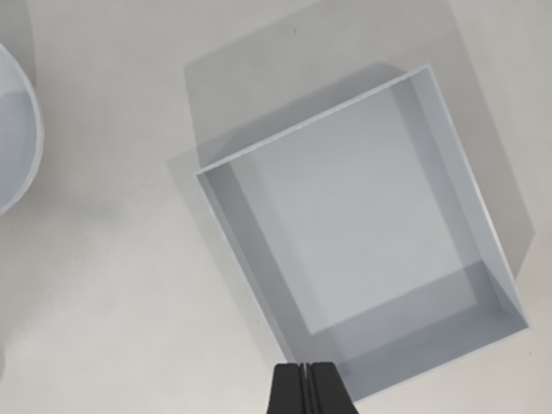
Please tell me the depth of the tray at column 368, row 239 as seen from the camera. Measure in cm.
31.7 cm
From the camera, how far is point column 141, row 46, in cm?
29.7 cm
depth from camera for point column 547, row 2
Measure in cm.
29.7 cm
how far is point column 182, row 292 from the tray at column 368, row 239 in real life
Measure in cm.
15.0 cm
